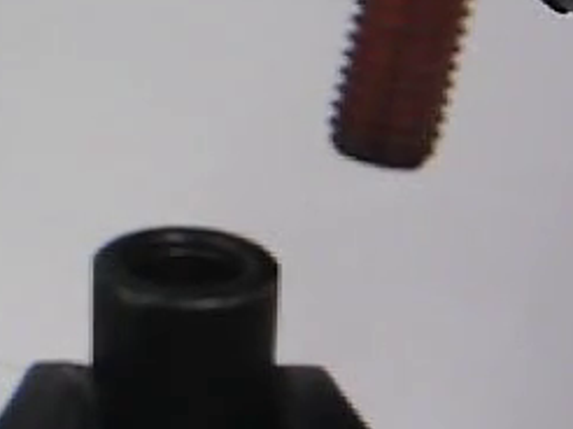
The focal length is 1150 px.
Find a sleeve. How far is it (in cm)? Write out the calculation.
Location: (187, 418)
Endpoints: (96, 424), (278, 424)
Size in pixels = 278 − 96 = 182 px
Physical size ≈ 1.7 cm
Depth = focal length × physical size / size in pixels = 1150 × 1.7 / 182 = 10.7 cm
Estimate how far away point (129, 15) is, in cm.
69.3
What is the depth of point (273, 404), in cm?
10.6
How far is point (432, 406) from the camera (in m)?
0.694
